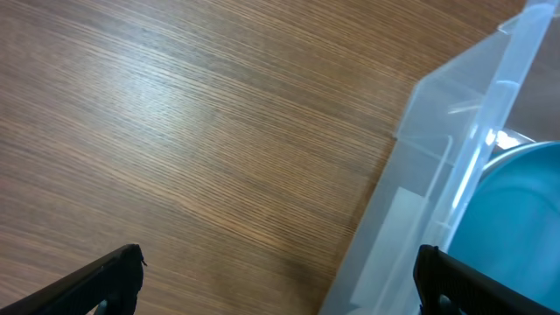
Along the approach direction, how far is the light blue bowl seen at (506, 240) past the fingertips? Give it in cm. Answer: 13.4 centimeters ahead.
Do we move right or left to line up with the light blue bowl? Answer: For the light blue bowl, it's right.
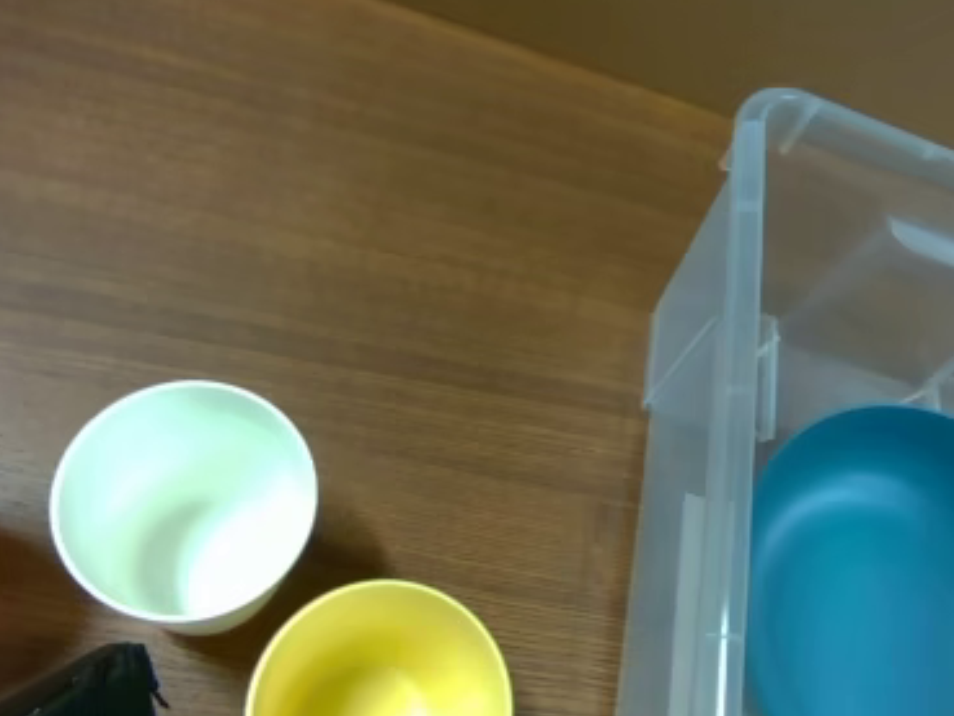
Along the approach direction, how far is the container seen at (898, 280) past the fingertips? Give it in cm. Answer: 32.1 centimeters ahead.
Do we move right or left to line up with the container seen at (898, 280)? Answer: For the container seen at (898, 280), it's right.
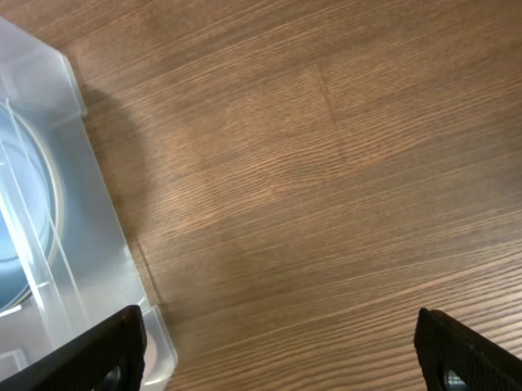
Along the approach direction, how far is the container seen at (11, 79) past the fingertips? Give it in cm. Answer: 20.6 centimeters ahead.
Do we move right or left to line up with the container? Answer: For the container, it's left.
